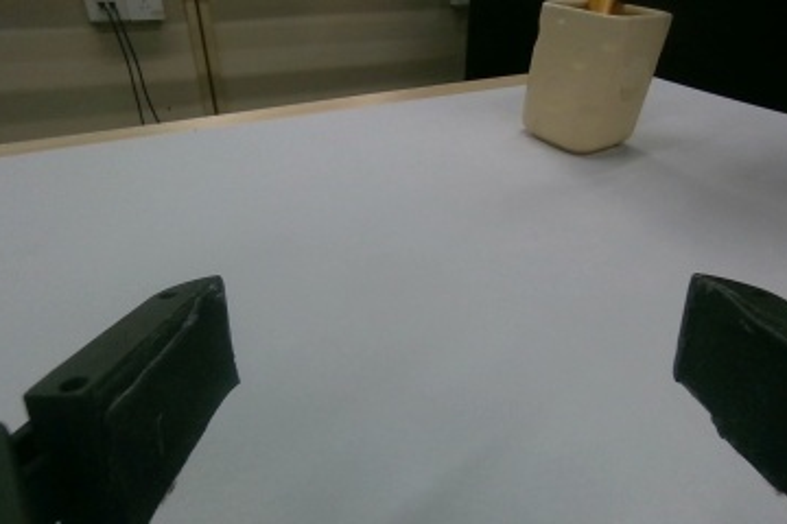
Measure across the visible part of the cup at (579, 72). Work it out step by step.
Real size ≈ 9.9 cm
Opposite edges: (531, 62), (648, 88)
Apparent size = sqrt((648 - 531)^2 + (88 - 62)^2) = 120 px
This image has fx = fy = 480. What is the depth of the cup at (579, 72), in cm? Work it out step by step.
Depth = focal length * real size / apparent size = 480 * 9.9 / 120 = 39.6 cm
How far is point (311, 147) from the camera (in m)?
0.391
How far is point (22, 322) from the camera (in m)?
0.214
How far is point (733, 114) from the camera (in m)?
0.526
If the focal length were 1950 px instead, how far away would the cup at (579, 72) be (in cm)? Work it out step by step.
Depth = focal length * real size / apparent size = 1950 * 9.9 / 120 = 160.9 cm
